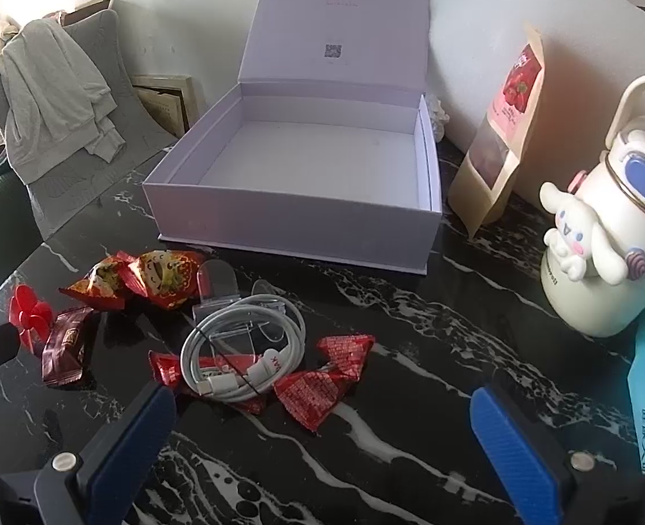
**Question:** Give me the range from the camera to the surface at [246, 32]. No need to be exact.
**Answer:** 27 in.

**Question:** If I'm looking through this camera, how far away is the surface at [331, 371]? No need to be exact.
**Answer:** 8 in.

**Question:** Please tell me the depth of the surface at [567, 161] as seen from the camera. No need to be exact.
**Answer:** 11 in.

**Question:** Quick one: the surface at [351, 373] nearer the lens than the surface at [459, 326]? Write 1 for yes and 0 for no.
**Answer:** 1

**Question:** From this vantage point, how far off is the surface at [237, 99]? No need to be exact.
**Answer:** 15 in.

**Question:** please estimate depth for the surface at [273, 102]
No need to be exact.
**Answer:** 16 in.

